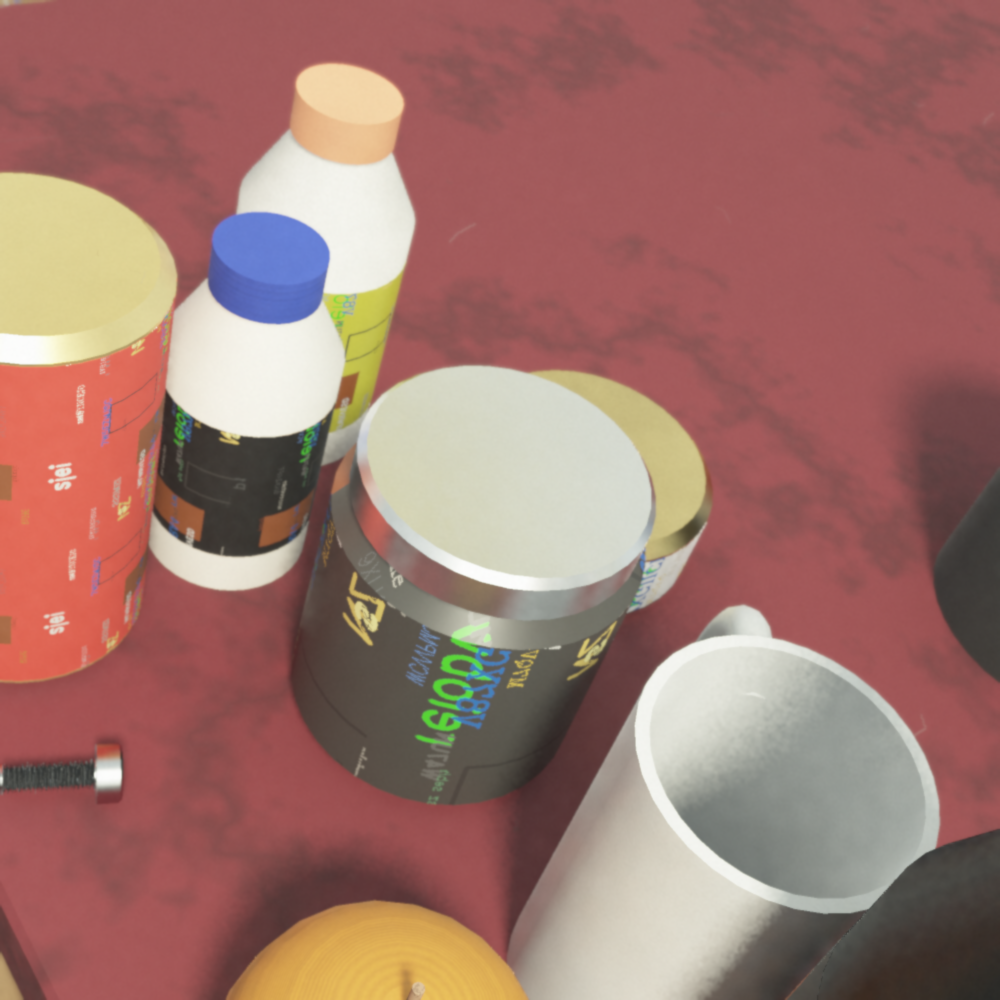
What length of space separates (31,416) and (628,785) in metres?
0.150

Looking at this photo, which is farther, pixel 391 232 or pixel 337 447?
pixel 337 447

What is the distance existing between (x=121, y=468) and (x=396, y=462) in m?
0.065

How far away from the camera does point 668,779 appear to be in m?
0.343

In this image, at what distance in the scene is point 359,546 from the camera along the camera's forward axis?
33.2cm

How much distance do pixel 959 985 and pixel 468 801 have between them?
18.7 centimetres

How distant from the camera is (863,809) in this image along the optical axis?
12.29 inches

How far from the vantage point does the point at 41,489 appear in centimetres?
31.8

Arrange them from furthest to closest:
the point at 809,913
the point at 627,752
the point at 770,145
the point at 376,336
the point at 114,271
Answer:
the point at 770,145 → the point at 376,336 → the point at 114,271 → the point at 627,752 → the point at 809,913

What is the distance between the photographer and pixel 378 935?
283 millimetres

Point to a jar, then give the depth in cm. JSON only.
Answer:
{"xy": [469, 582], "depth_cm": 31.5}

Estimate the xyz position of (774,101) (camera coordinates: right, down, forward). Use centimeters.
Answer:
(14.2, -20.6, 71.9)

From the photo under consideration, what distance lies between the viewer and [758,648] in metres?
0.306

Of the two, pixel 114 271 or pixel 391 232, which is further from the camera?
pixel 391 232

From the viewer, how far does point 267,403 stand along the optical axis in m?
0.361

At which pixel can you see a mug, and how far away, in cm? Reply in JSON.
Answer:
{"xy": [755, 797], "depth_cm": 34.1}

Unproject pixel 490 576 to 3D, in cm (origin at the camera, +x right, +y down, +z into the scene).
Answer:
(-0.2, 1.7, 31.3)

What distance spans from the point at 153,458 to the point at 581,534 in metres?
0.109

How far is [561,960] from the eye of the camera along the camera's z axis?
31.7cm
